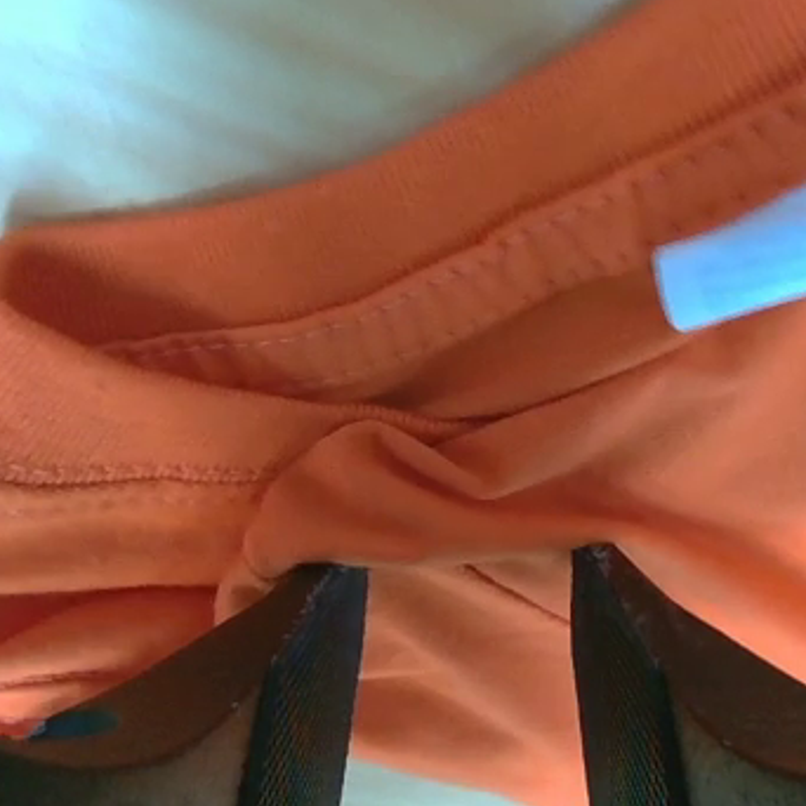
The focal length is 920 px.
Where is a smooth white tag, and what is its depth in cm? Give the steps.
Pixel: (781, 246)
Opposite edges: (769, 202), (796, 297)
Size in the image = sqrt((796 - 769)^2 + (297 - 202)^2) = 99 px
Real size ≈ 1.2 cm
Distance from the camera = focal length * real size / size in the image = 920 * 1.2 / 99 = 11.2 cm
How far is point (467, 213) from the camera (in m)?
0.110
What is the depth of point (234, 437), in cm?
12.1
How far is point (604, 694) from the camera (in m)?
0.107
